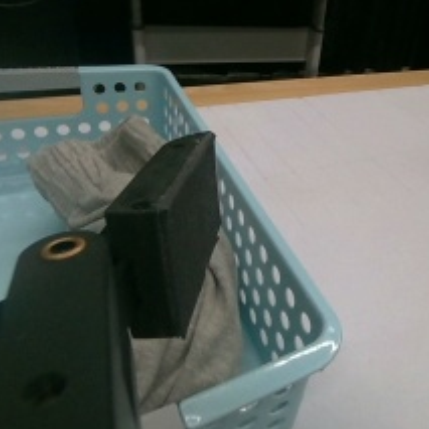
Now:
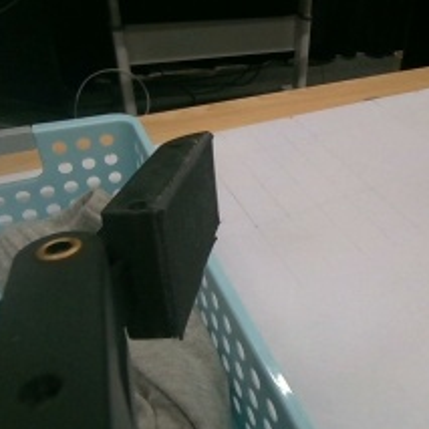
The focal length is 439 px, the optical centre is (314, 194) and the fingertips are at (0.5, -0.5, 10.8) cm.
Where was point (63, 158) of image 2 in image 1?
[101, 98]
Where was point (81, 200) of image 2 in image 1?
[117, 126]
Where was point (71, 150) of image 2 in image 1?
[109, 92]
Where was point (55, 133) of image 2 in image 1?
[97, 75]
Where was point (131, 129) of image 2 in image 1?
[164, 79]
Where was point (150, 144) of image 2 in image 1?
[182, 93]
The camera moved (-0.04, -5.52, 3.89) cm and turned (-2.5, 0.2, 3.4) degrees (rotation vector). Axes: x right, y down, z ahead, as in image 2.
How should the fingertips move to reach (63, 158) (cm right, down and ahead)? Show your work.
In image 1: (101, 98)
Lens distortion: small
Without the rotation = (101, 98) rotated by (2.5, -0.2, -3.4) degrees = (91, 91)
Disparity in y = 91 - 158 = -67 px
Pixels from centre = 91 - 194 = -103 px
Depth = (focal length * move down - pixels from centre * move ahead) / disparity = (439 * (-5.52) - (-103) * 3.89) / (-67) = (-2423.28 - (-400.67)) / (-67) = -2022.61 / (-67) = 30.2 cm
Right of the camera ~ -17.5 cm
Down from the camera ~ -2.5 cm
From the fingertips = (right, down, depth) - fingertips = (-17.5, -2.5, 30.2) - (0.5, -0.5, 10.8) = (-18.0, -2.0, 19.4) cm
Between the fingers? no
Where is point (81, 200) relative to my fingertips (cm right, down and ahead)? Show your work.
In image 1: (117, 126)
Lens distortion: small
Without the rotation = (117, 126) rotated by (2.5, -0.2, -3.4) degrees = (109, 118)
Disparity in y = 118 - 200 = -82 px
Pixels from centre = 118 - 194 = -76 px
Depth = (focal length * move down - pixels from centre * move ahead) / disparity = (439 * (-5.52) - (-76) * 3.89) / (-82) = (-2423.28 - (-295.64)) / (-82) = -2127.64 / (-82) = 25.9 cm
Right of the camera ~ -13.9 cm
Down from the camera ~ 0.4 cm
From the fingertips = (right, down, depth) - fingertips = (-13.9, 0.4, 25.9) - (0.5, -0.5, 10.8) = (-14.4, 0.9, 15.1) cm
Between the fingers? no
